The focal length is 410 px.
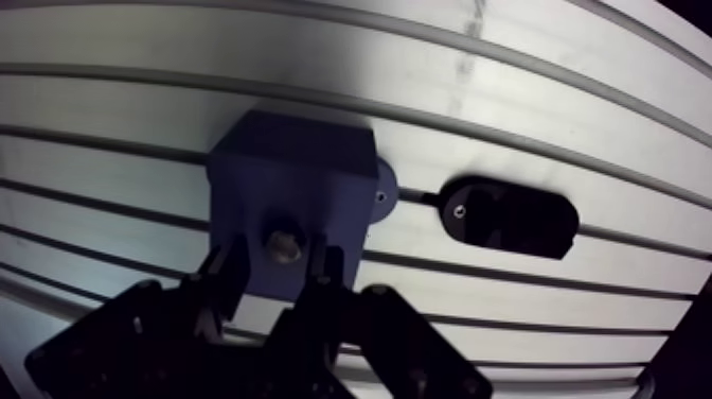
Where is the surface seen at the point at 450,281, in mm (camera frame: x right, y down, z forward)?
(72, 52, 289)

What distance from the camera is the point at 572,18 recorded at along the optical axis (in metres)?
0.196

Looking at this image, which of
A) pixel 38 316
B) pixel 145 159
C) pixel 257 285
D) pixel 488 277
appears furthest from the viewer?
pixel 38 316

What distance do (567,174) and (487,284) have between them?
10.1 centimetres

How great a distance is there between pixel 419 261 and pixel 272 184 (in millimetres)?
146

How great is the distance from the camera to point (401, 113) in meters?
0.235

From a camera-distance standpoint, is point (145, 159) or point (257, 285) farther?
point (145, 159)

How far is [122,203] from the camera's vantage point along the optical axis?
260 millimetres

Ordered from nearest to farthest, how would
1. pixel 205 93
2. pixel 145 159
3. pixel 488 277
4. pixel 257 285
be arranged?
pixel 257 285, pixel 205 93, pixel 145 159, pixel 488 277

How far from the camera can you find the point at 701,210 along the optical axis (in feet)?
0.842

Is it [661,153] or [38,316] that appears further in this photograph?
[38,316]

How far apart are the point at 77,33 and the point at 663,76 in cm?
39.3

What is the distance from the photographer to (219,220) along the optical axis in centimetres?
18.7

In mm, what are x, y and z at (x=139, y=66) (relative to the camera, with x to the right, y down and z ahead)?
(-131, -89, 214)

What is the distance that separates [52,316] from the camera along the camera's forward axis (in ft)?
1.005

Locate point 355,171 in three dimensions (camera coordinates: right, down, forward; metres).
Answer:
(0.002, -0.017, 0.177)

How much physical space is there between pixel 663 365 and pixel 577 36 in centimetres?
41.3

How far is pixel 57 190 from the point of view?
0.257 m

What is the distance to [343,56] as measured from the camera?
214mm

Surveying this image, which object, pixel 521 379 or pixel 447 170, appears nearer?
pixel 447 170

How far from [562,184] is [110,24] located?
12.26 inches

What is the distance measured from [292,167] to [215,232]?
0.053m

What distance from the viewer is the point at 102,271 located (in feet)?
0.956
